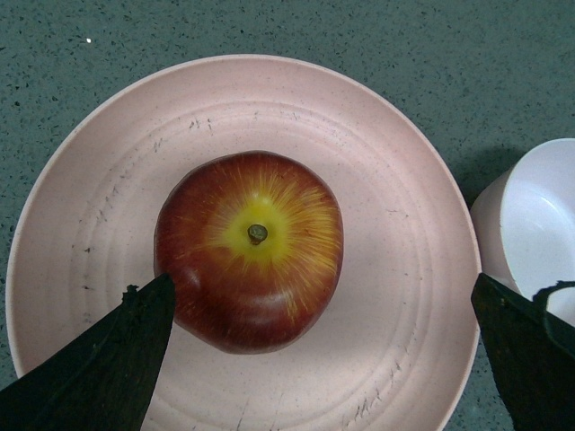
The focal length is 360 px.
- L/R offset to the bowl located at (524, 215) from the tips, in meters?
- Right 0.147 m.
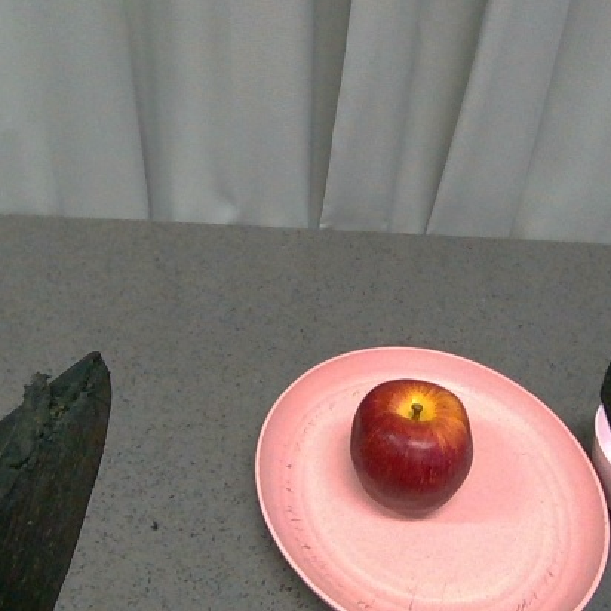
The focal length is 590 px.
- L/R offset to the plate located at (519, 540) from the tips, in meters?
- Right 0.133 m.
